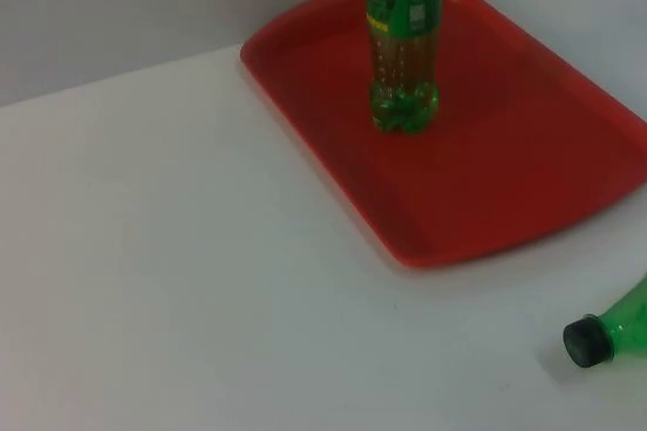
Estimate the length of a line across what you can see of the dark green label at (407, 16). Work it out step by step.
Physical size ~ 5.5 cm
Opposite edges: (367, 16), (440, 16)
Apparent size = 440 - 367 = 73 px
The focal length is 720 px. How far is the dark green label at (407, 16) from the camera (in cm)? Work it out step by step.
Depth = focal length * physical size / apparent size = 720 * 5.5 / 73 = 54.2 cm
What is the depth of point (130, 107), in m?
0.677
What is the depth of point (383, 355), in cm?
48.4
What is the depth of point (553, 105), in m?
0.649
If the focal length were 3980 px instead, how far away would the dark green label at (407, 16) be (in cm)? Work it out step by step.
Depth = focal length * physical size / apparent size = 3980 * 5.5 / 73 = 299.9 cm
